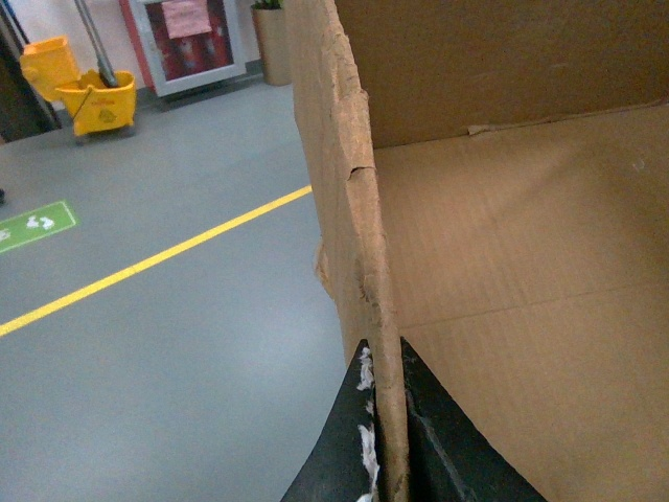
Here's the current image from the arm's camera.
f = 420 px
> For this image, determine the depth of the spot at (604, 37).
27.9 cm
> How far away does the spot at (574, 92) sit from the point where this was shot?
32.5 cm
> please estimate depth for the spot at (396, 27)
24.1 cm
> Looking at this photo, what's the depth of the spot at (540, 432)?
24.2 cm
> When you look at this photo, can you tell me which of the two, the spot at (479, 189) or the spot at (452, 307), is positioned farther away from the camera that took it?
the spot at (479, 189)
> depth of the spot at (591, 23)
26.7 cm
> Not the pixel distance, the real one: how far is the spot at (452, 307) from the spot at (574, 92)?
19.9 cm
